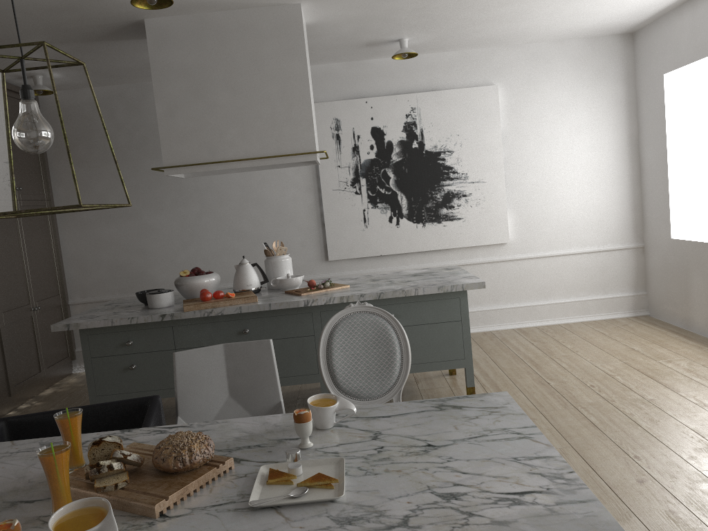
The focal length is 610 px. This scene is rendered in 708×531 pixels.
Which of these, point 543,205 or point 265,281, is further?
point 543,205

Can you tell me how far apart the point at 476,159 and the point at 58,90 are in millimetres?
3505

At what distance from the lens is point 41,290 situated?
4.89 m

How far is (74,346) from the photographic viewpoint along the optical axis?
5.28m

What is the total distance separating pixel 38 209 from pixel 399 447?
1.02 meters

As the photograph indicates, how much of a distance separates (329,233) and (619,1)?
271 centimetres

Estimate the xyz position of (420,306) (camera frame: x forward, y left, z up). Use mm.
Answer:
(3413, -371, -229)

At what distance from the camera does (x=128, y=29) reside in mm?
3662

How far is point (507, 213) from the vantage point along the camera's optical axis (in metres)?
5.23

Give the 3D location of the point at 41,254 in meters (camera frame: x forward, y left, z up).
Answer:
(4.93, 2.52, 0.09)

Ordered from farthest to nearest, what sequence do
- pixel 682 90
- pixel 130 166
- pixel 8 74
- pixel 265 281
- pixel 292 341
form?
pixel 130 166 → pixel 682 90 → pixel 8 74 → pixel 265 281 → pixel 292 341

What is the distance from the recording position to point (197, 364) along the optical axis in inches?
89.3

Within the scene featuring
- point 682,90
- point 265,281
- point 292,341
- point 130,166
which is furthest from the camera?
point 130,166

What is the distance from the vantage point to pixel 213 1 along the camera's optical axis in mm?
3325

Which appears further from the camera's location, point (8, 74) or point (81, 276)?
point (81, 276)

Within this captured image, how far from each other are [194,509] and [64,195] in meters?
4.49

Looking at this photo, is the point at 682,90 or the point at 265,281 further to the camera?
the point at 682,90

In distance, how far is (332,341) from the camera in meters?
2.36

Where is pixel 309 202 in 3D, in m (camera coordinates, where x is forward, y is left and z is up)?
(5.20, 0.38, 0.53)

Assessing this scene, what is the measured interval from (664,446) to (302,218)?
330cm

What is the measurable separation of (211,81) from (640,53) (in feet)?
11.6

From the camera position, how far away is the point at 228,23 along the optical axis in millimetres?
3511

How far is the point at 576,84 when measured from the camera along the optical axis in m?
5.12
